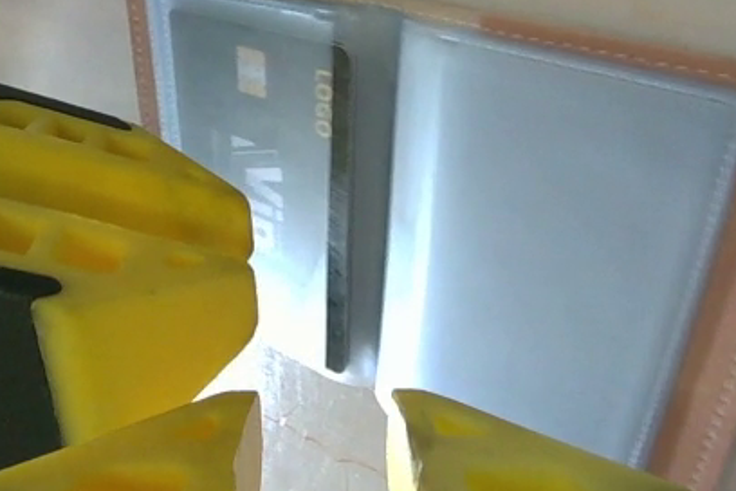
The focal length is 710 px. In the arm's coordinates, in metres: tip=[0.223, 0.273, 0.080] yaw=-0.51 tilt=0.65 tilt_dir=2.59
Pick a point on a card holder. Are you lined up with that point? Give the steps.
Card holder: at (554, 226)
Spot straight below the gripper: (513, 241)
Gap right in the image ≈ 0.007 m
Gap up in the image ≈ 0.005 m
Image right, in the arm's axes = (cos(yaw), sin(yaw)) = (cos(-0.51), sin(-0.51)) = (0.873, -0.488)
Image up, in the arm's axes = (-sin(yaw), cos(yaw)) = (0.488, 0.873)
Move = gap right * image right + gap up * image up = 0.007 * (0.873, -0.488) + 0.005 * (0.488, 0.873) = (0.009, 0.001) m
New position = tip + move = (0.223, 0.273) + (0.009, 0.001) = (0.232, 0.274) m
Length of the move = sqrt(0.009^2 + 0.001^2) = 0.009 m
Lined up (within 0.02 m)? 0.009 < 0.02, so yes
